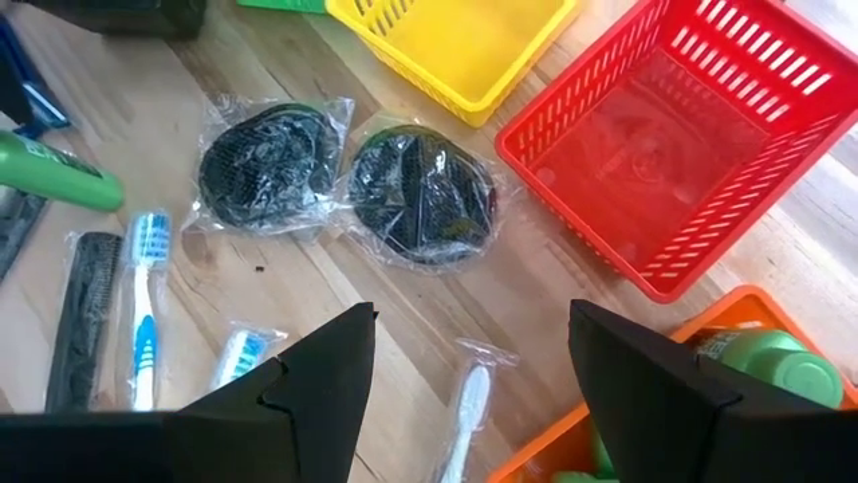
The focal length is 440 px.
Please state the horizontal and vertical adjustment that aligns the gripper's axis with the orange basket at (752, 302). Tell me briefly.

Shift 5.2 in right and 1.5 in down.

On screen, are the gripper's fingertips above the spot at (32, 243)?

No.

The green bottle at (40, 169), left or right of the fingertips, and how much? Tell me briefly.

Something like 9.2 in left.

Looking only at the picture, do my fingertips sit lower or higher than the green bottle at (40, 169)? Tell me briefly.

In the picture, the fingertips appear lower than the green bottle at (40, 169).

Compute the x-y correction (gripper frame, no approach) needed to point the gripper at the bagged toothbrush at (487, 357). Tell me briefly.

Shift 0.7 in right and 3.7 in down.

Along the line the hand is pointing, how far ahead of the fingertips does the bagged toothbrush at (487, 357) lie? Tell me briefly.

Roughly 4.6 in.

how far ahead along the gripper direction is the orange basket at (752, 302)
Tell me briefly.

About 3.0 in along the axis.

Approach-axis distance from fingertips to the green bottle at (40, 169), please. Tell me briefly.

5.7 in.

